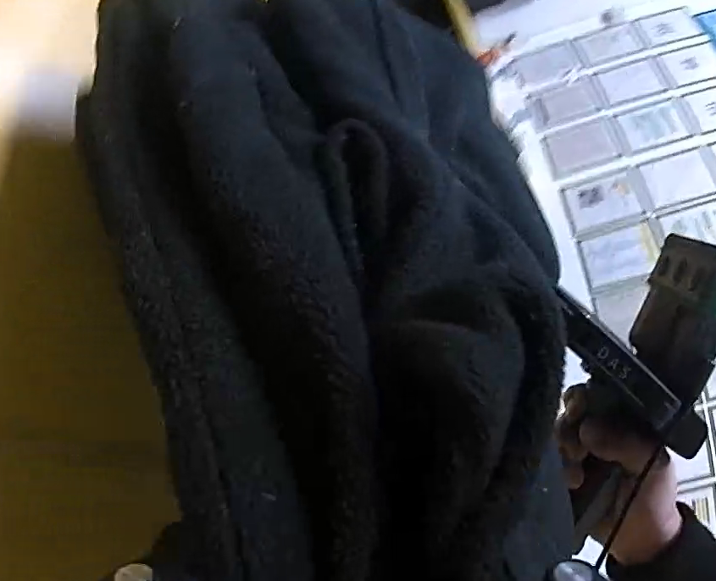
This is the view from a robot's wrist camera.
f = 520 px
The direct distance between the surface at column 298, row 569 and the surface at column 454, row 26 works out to 240.9 cm.
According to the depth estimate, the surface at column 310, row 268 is 9.0 cm from the camera.
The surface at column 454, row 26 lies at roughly 209.3 cm from the camera.
